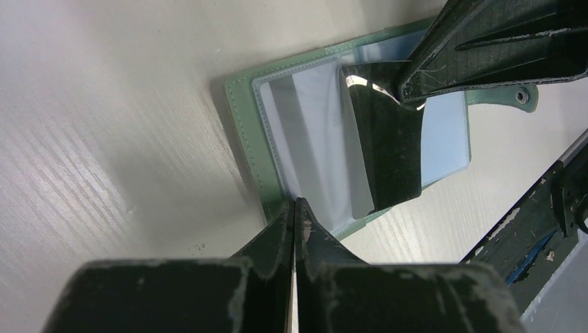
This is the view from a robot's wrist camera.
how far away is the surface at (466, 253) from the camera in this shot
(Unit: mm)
242
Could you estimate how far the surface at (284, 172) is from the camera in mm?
146
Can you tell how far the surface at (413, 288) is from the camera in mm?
32
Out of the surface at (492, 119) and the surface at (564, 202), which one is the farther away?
surface at (564, 202)
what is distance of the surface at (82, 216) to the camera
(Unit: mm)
115
